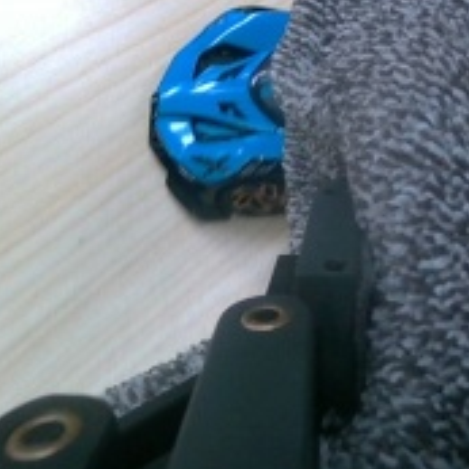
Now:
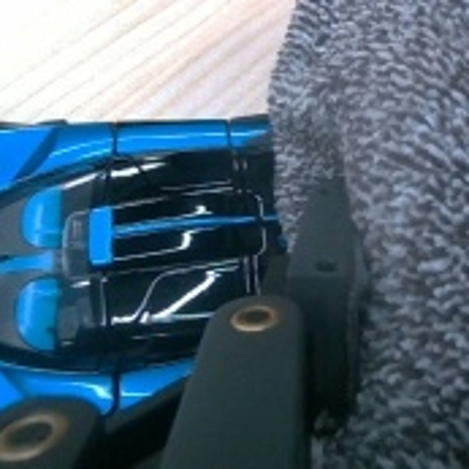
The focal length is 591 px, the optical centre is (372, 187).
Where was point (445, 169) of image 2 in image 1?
moved
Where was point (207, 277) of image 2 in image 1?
hidden
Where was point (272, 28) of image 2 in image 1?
out of view
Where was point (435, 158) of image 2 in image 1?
moved
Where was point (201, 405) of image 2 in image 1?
on the gripper
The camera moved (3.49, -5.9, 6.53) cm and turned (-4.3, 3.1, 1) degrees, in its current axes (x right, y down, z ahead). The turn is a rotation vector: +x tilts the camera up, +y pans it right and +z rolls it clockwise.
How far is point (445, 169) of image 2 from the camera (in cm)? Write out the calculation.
Same point in image 1: it moved, so can't triangulate
Depth ~ 7.9 cm
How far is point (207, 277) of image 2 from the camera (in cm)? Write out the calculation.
Same point in image 1: hidden, so can't triangulate
Depth ~ 11.2 cm
